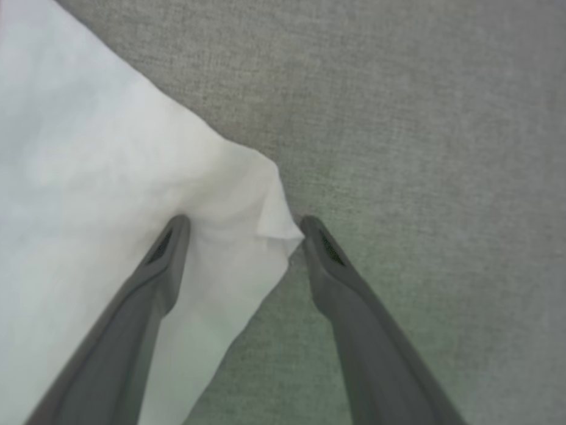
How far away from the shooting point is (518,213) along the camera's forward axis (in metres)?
0.127

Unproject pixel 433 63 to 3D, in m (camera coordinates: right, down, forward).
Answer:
(0.055, -0.055, 0.115)

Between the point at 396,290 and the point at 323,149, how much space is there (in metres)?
0.057

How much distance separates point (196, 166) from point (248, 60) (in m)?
0.040

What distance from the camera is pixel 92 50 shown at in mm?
82

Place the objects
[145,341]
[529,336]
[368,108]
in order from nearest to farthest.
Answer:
[145,341]
[368,108]
[529,336]

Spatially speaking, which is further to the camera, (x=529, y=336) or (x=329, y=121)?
(x=529, y=336)

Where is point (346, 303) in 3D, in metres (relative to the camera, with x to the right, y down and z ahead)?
(0.016, 0.023, 0.080)

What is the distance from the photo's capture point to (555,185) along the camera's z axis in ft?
0.435

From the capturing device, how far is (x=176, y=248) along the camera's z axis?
0.083 meters

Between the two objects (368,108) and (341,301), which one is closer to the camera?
(341,301)

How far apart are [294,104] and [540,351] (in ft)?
0.470

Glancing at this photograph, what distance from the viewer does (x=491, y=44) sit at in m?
0.123

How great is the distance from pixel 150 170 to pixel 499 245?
0.133m

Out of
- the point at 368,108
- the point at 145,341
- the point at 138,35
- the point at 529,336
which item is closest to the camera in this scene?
the point at 145,341

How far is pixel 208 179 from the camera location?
0.092 meters

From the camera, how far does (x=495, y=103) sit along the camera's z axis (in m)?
0.123

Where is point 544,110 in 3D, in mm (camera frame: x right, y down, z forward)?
(107, -41, 131)

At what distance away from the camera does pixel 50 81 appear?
0.253ft

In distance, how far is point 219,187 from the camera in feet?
0.308

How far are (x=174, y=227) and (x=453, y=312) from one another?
0.108 metres

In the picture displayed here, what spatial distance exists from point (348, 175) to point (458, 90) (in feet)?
0.183

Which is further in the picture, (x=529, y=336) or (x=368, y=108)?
(x=529, y=336)
